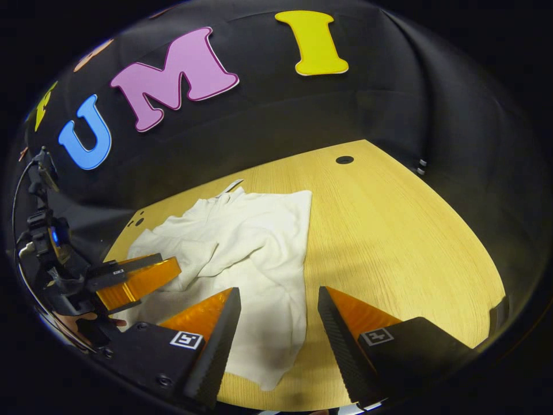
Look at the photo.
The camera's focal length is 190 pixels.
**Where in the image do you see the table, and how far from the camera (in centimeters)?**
396,242, 25 centimeters

